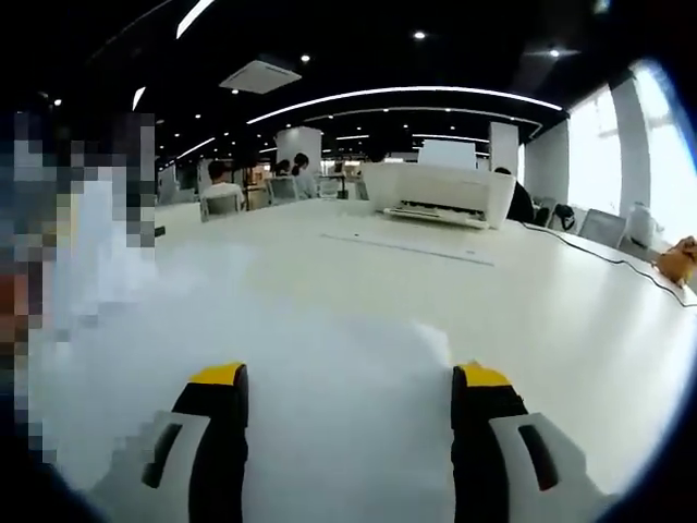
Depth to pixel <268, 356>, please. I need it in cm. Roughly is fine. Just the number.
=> 13
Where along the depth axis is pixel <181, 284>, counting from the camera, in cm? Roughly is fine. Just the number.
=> 21
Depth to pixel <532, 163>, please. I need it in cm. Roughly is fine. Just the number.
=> 371
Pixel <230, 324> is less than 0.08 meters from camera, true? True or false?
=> false
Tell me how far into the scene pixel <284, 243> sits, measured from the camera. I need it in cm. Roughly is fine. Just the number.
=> 36
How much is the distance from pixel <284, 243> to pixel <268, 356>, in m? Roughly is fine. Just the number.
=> 0.25
